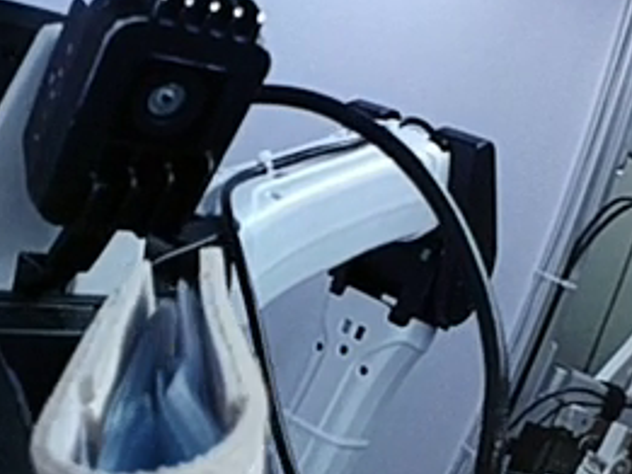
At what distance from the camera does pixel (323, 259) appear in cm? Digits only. 38.9
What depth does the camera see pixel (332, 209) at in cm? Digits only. 38.7
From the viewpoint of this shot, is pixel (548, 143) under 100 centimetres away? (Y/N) Y
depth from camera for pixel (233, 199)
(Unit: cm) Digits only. 34.8
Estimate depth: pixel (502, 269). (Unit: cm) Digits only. 77.4
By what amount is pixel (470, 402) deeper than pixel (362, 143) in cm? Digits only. 35.7
